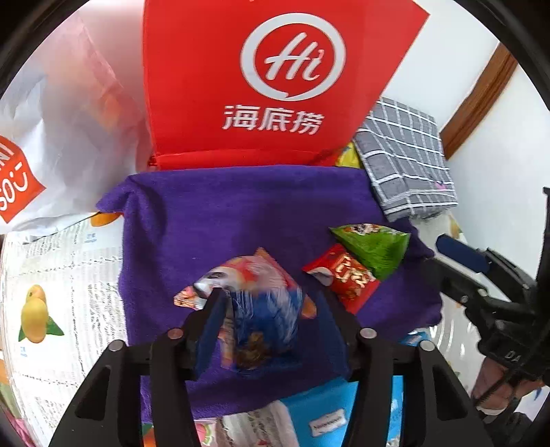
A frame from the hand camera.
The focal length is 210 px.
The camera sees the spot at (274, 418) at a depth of 13.1 cm.
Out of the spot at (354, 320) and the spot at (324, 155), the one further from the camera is the spot at (324, 155).
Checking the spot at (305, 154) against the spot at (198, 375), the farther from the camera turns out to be the spot at (305, 154).
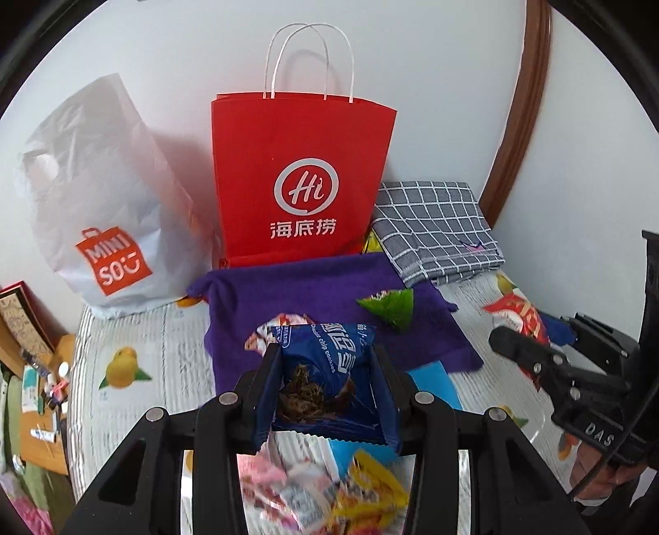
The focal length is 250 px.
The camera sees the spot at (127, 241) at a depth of 22.5 cm.
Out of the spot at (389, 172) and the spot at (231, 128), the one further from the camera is the spot at (389, 172).
